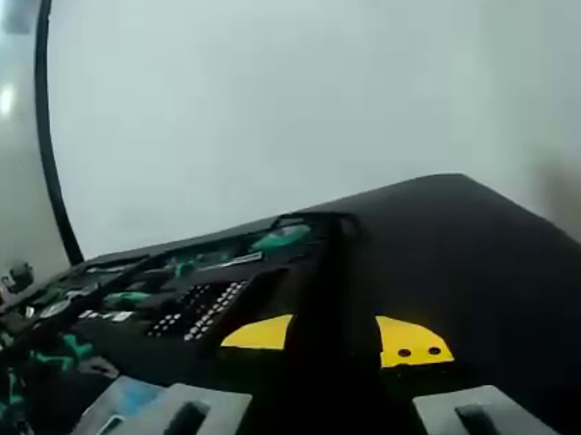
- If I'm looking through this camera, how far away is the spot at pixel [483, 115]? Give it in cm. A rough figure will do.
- 44 centimetres.
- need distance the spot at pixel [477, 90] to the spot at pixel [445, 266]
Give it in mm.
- 451 millimetres.
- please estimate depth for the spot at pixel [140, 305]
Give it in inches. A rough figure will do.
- 9 inches.
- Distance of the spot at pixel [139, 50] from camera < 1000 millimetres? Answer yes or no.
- Yes.
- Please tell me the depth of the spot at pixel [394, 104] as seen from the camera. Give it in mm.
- 486 millimetres.
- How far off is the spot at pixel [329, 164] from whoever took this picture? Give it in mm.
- 560 millimetres.
